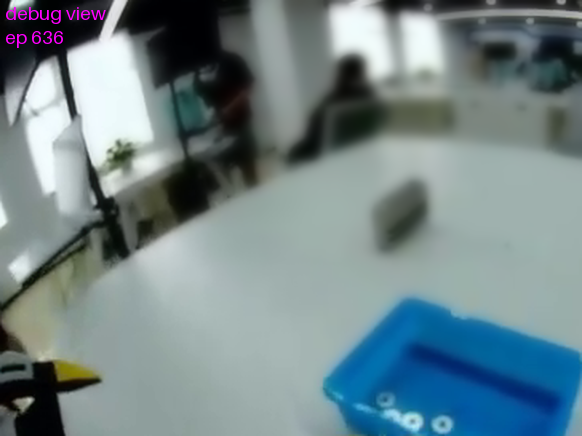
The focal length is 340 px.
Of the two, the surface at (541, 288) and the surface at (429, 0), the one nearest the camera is the surface at (541, 288).
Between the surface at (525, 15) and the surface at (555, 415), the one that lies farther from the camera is the surface at (525, 15).
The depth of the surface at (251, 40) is 4.12 metres.
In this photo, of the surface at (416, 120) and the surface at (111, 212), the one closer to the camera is the surface at (111, 212).
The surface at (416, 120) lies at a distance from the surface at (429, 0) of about 3.29 metres.
